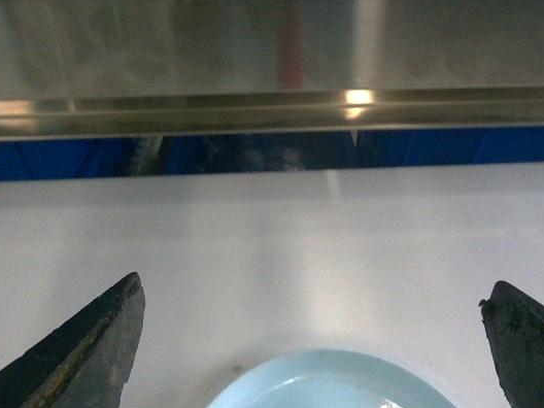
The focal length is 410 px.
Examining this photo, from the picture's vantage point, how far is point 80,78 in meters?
0.26

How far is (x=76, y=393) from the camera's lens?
0.238 feet

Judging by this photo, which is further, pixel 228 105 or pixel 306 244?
pixel 306 244

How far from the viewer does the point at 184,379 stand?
262mm

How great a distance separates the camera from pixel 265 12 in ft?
0.76

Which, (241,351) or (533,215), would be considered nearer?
(241,351)

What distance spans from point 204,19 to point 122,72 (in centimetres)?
6.3

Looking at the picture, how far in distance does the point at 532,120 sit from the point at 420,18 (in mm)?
123

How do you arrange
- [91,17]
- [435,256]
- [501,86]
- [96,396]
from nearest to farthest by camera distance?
1. [96,396]
2. [91,17]
3. [501,86]
4. [435,256]

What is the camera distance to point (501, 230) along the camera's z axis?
33.2cm

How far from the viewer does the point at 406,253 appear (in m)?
0.32

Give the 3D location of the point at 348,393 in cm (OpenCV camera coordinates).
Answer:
(4.6, 11.3, 24.7)

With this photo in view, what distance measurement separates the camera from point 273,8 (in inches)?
9.06

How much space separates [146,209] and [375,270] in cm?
19.6

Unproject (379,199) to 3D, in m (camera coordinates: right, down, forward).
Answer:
(0.094, -0.004, 0.357)

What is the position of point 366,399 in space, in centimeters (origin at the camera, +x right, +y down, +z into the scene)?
(5.6, 11.6, 24.4)

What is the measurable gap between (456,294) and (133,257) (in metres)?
0.24

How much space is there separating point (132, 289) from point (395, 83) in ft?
0.75

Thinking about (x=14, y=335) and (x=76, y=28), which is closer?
(x=76, y=28)

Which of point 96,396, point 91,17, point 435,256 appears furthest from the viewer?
point 435,256

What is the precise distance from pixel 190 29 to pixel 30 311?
226 millimetres

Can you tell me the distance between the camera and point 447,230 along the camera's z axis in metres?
0.33

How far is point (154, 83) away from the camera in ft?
0.85
